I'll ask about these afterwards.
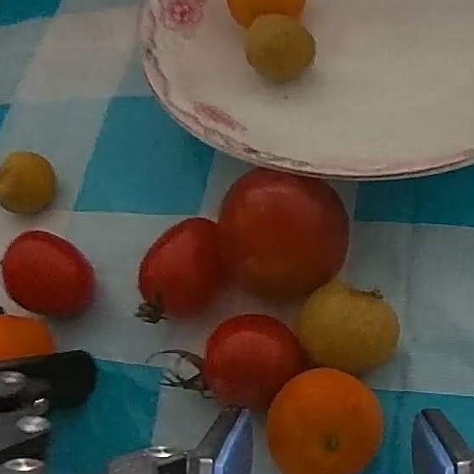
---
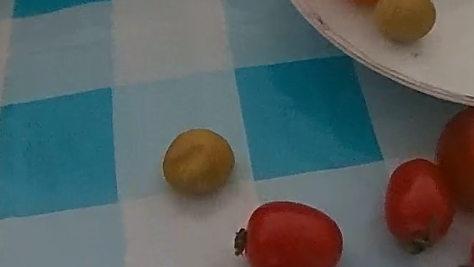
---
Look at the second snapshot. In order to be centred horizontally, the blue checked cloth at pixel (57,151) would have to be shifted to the right.
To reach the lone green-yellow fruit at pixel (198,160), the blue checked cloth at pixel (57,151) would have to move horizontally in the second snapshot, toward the right.
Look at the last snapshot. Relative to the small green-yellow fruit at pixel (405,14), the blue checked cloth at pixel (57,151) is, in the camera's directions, 151 mm to the left, 62 mm down and 17 mm back.
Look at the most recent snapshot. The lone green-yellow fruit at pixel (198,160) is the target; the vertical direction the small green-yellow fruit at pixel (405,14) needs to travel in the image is down.
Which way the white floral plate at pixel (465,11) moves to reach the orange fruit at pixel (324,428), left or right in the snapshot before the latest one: left.
